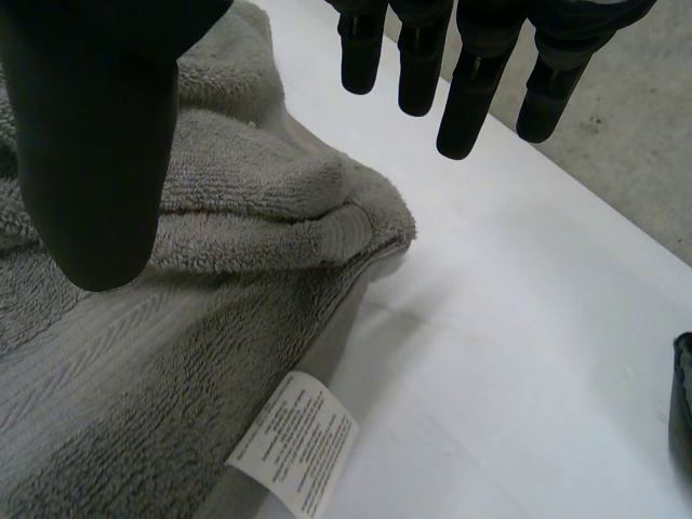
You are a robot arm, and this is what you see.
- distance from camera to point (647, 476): 0.244 m
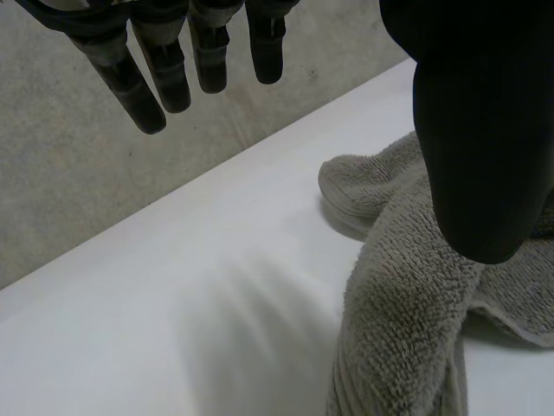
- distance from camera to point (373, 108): 0.598 m
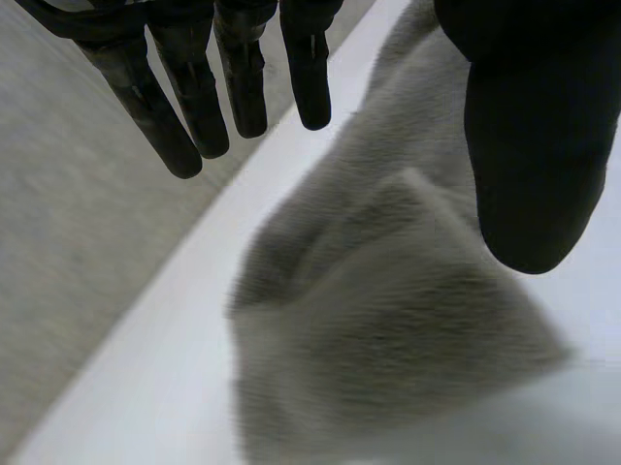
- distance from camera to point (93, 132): 0.506 m
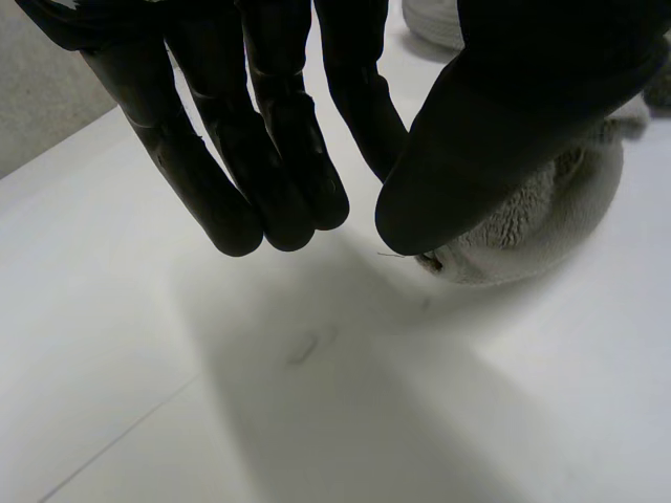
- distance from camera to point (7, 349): 0.247 m
